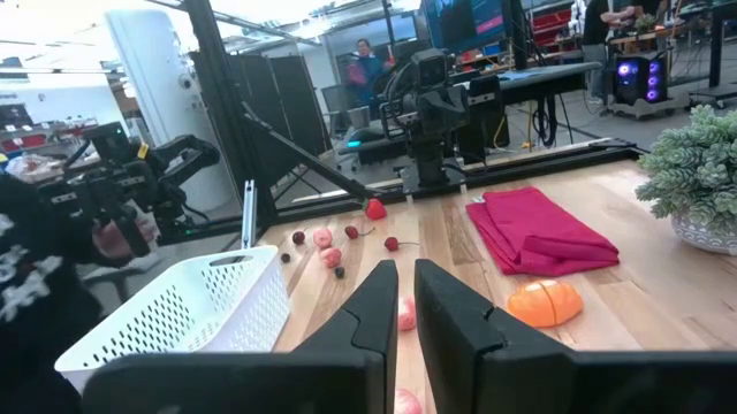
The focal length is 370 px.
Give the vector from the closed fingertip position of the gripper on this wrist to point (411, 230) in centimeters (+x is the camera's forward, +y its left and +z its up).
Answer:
(51.5, -6.0, -1.8)

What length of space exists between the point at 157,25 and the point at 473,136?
3.815 meters

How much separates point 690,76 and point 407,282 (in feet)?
17.356

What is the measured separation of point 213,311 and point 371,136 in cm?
79.9

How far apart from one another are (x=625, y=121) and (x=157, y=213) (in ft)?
15.461

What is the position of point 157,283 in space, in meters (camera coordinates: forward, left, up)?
(0.437, 0.250, -0.088)

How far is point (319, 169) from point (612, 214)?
516 mm

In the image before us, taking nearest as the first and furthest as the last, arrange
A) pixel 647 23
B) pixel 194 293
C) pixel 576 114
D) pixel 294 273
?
pixel 194 293
pixel 294 273
pixel 647 23
pixel 576 114

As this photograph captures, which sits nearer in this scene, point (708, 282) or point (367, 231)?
point (708, 282)

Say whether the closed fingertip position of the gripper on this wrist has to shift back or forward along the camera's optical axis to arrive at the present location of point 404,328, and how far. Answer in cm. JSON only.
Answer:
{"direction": "forward", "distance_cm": 27.5}

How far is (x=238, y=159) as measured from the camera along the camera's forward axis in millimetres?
773

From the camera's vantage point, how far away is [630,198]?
0.546 m

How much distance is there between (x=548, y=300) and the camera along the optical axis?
33.9cm

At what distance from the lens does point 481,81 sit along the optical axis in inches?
22.54

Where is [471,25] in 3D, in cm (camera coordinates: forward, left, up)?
(108.6, -29.9, 53.4)

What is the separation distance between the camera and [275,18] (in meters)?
4.295

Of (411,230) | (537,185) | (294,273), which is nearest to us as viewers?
(294,273)

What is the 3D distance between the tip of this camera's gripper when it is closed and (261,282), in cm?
31.4

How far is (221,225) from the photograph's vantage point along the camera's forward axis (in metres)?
0.851

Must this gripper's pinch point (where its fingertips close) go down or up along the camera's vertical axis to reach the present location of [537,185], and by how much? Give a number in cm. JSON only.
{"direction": "up", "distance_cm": 6.1}

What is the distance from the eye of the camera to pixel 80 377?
12.37 inches

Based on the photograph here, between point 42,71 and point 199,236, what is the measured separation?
166.24 inches

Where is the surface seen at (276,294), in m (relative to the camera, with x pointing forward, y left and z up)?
(0.432, 0.107, -0.100)

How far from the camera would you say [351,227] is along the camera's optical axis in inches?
25.89

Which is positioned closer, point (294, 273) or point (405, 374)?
point (405, 374)

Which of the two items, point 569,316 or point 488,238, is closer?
point 569,316

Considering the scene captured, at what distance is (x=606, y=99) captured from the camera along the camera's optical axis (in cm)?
455.0
